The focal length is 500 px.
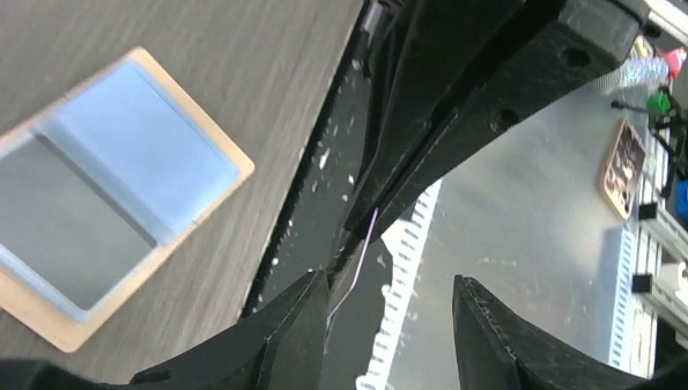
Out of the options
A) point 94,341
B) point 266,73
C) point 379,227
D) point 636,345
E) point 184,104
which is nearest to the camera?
point 379,227

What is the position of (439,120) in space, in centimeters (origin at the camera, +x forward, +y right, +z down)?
(16.0, 3.1, -2.4)

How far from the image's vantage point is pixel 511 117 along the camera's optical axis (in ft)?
0.494

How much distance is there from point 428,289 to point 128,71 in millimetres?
282

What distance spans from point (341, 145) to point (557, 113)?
34.0 centimetres

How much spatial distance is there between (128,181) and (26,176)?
4.9 cm

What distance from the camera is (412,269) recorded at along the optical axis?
427 millimetres

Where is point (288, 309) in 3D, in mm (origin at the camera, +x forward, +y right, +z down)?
(109, -12, 25)

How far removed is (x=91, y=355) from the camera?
28.9 cm

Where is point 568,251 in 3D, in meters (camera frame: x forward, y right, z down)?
(0.572, 0.269, 0.068)

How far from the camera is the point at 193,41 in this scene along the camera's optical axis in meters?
0.356

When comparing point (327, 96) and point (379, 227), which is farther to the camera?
point (327, 96)

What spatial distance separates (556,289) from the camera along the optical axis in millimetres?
545

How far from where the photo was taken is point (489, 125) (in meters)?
0.154

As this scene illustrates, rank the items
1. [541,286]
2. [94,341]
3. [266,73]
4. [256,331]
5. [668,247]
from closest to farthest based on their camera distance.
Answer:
[256,331]
[94,341]
[266,73]
[541,286]
[668,247]

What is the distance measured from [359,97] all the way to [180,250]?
19.5 centimetres

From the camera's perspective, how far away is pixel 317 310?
129 millimetres

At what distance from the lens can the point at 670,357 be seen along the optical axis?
69.3cm

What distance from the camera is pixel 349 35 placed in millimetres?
437

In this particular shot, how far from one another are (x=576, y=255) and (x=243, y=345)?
57.8 centimetres

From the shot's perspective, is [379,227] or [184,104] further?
[184,104]

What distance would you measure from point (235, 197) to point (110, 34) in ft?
0.408

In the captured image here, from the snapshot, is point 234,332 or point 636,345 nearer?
point 234,332
